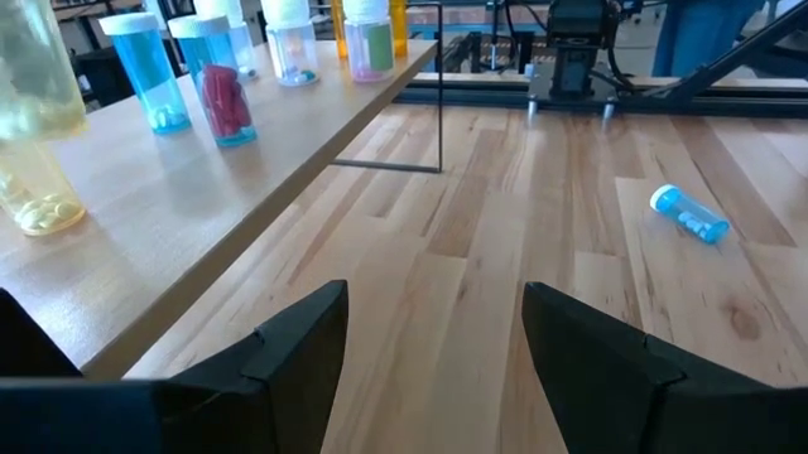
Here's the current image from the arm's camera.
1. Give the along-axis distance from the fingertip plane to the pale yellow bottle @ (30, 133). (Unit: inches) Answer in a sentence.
To be level with the pale yellow bottle @ (30, 133), the gripper must still advance 2.1 in.
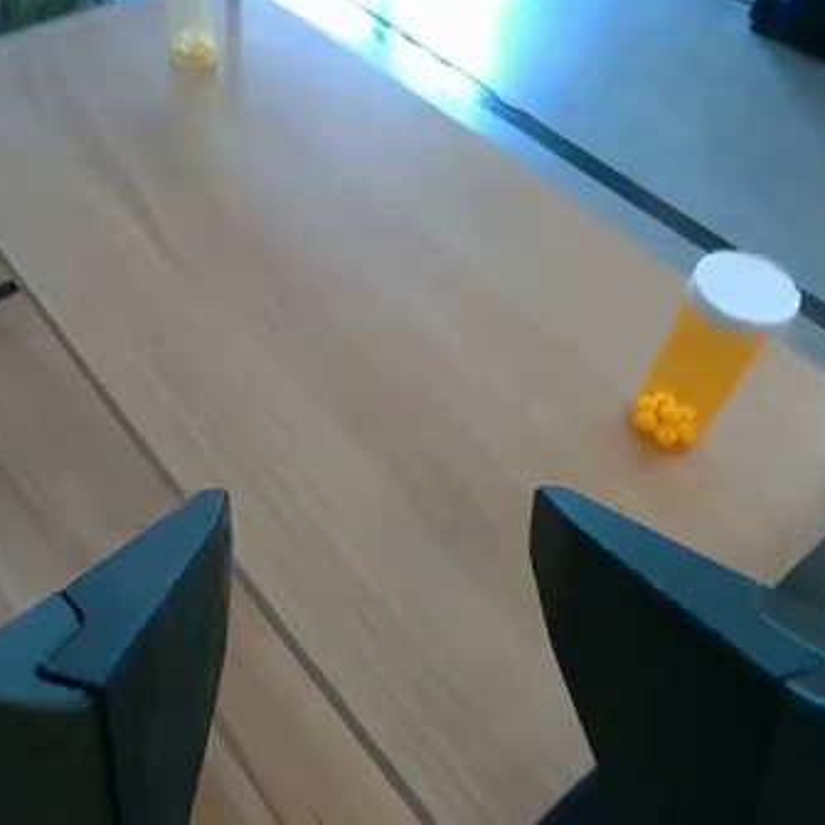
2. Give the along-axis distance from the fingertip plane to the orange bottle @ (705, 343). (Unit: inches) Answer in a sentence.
To be level with the orange bottle @ (705, 343), the gripper must still advance 4.2 in.
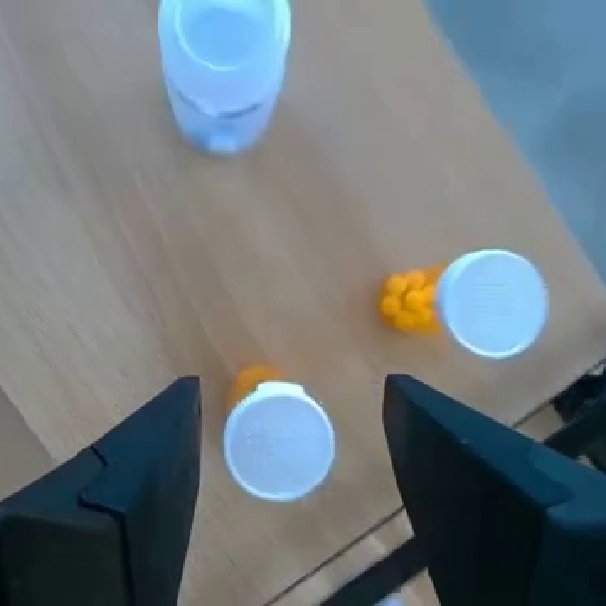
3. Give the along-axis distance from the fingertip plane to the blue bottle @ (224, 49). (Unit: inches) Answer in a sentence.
To be level with the blue bottle @ (224, 49), the gripper must still advance 1.7 in.
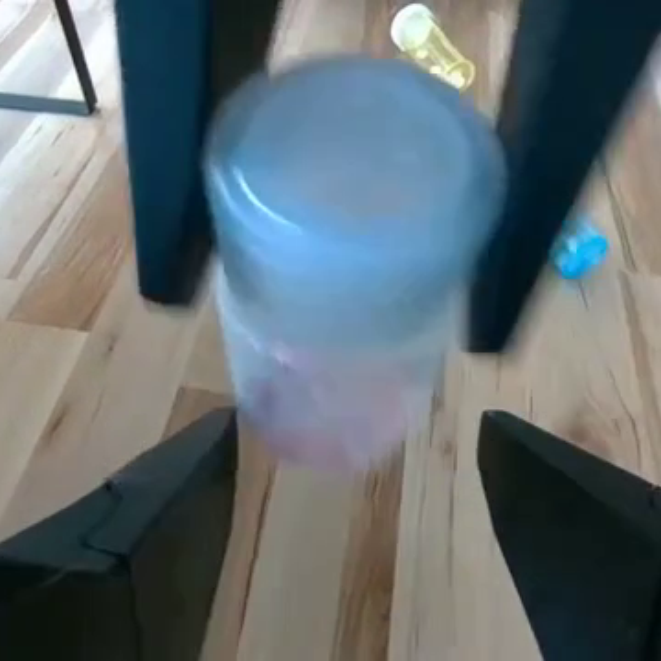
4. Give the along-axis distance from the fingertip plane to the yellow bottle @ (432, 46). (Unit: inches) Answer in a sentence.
To be level with the yellow bottle @ (432, 46), the gripper must still advance 11.9 in.
